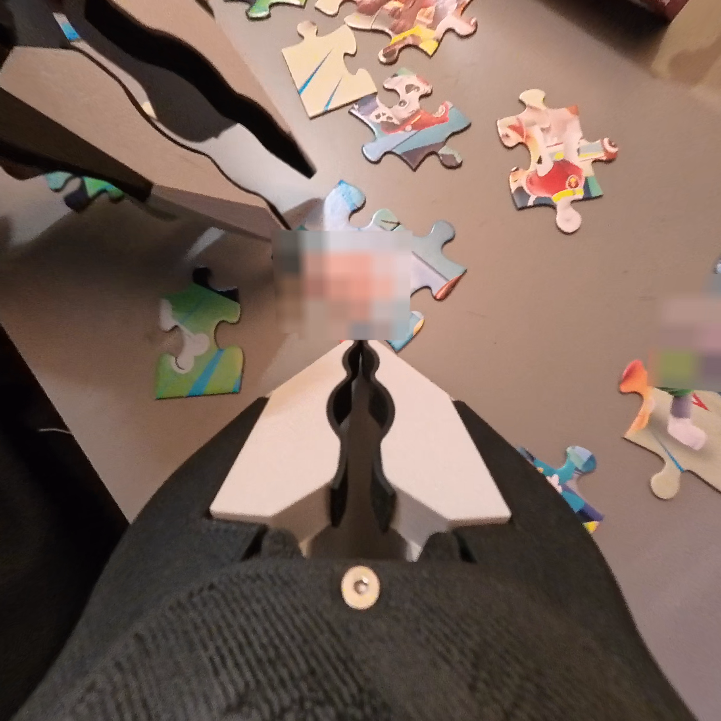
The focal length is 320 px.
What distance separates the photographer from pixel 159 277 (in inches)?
7.22

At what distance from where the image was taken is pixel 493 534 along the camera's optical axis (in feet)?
0.198

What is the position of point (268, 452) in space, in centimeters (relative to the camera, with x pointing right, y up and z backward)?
(-2.2, -2.2, -7.7)

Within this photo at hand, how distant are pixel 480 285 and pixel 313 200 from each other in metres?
0.105

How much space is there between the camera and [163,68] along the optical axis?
13.0 cm

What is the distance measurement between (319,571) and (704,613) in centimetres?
17.7

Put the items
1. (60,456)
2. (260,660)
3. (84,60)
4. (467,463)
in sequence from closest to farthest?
(260,660), (467,463), (84,60), (60,456)

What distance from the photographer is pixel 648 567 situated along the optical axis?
0.430 ft

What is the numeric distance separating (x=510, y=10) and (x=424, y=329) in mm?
209

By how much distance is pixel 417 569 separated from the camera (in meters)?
0.051

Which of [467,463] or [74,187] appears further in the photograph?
[74,187]

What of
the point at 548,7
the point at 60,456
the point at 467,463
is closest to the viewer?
the point at 467,463

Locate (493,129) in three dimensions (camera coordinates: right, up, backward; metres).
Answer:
(0.076, 0.132, -0.184)

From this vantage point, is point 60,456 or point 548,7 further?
point 548,7

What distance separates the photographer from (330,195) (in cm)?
18.4

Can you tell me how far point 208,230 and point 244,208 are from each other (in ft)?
0.197

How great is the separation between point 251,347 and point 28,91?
0.111m

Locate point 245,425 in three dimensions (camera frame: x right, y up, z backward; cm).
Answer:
(-3.1, -1.7, -8.5)

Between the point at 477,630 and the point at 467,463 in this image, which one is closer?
the point at 477,630

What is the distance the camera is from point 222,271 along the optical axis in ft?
0.592

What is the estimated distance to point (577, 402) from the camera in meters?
0.148

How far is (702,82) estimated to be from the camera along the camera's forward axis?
17.5 centimetres

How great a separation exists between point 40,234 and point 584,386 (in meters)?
0.316
